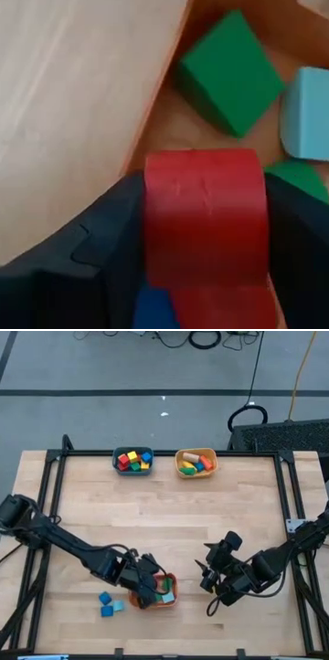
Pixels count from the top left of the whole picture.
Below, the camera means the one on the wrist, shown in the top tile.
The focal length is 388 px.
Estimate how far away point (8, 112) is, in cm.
14.9
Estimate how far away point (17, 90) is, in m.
0.150
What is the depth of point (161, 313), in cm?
12.7
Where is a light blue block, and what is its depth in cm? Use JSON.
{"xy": [324, 114], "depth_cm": 15.0}
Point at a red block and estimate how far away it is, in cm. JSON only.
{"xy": [205, 216], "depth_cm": 9.4}
